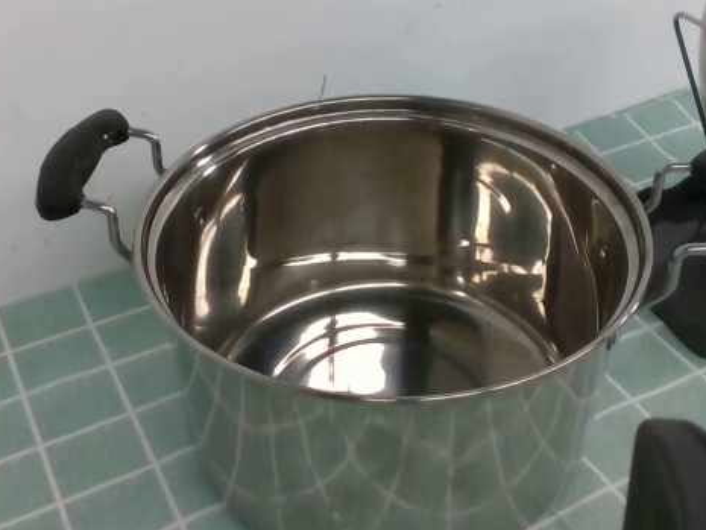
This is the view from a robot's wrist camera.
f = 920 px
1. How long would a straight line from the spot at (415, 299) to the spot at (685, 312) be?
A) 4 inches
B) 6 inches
B)
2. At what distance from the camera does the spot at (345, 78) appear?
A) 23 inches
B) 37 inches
A)
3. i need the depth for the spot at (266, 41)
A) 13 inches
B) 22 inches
B)
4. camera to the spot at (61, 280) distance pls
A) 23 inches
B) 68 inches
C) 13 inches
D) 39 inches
A)
